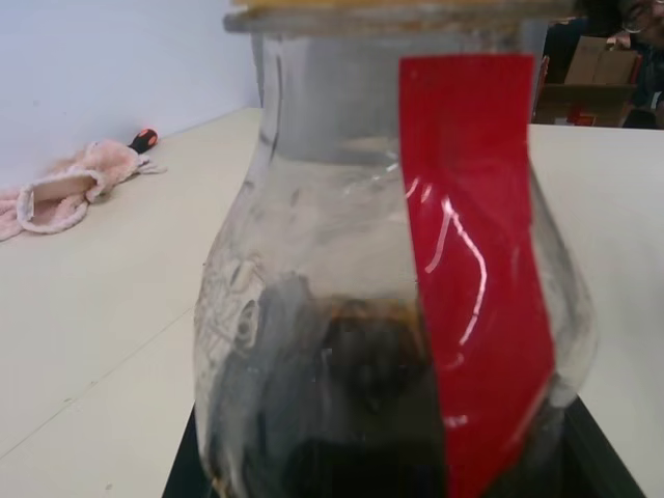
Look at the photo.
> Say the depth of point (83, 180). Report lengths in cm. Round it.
Approximately 45 cm.
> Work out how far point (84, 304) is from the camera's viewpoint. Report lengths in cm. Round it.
That's 31 cm.
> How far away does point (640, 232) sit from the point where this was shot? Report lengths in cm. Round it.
Around 33 cm.
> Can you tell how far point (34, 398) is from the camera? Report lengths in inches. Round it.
Depth: 9 in.
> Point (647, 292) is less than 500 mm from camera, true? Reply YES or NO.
YES
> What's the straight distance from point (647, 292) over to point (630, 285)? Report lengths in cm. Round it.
It comes to 1 cm.
